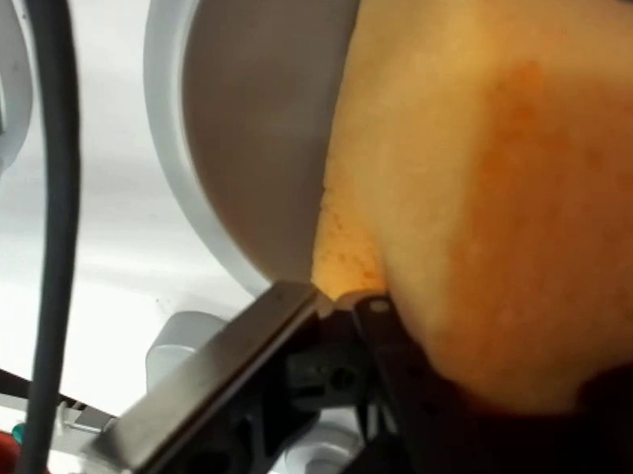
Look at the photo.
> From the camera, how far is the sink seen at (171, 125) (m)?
The camera is 0.169 m from the sink seen at (171, 125).
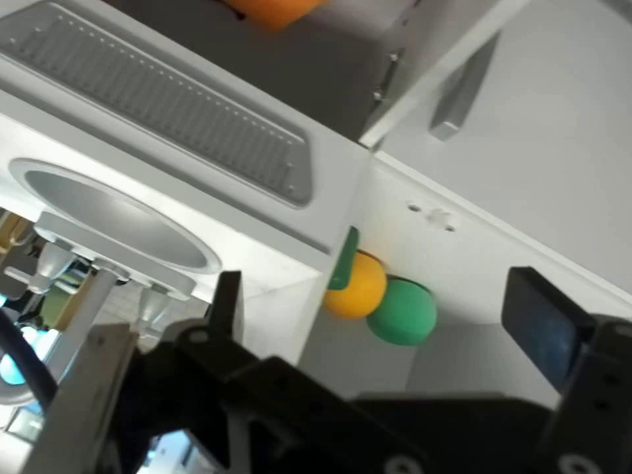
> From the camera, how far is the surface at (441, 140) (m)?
The camera is 0.316 m from the surface at (441, 140).
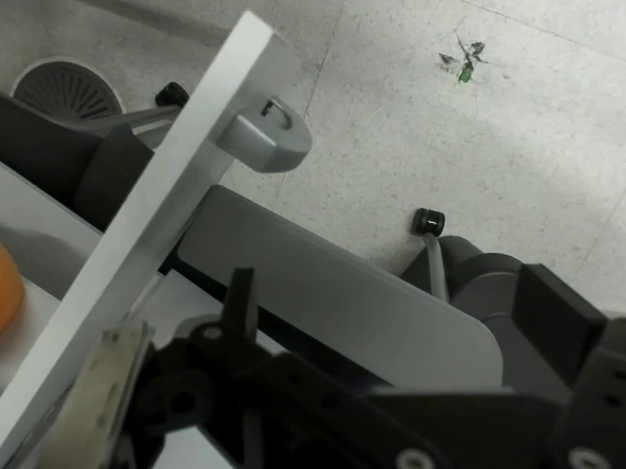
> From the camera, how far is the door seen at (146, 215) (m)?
The camera is 0.136 m from the door seen at (146, 215).
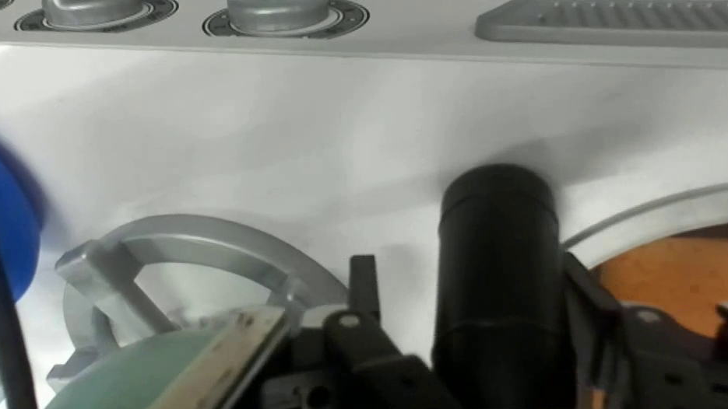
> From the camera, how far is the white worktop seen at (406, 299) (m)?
The camera is 0.202 m from the white worktop seen at (406, 299).
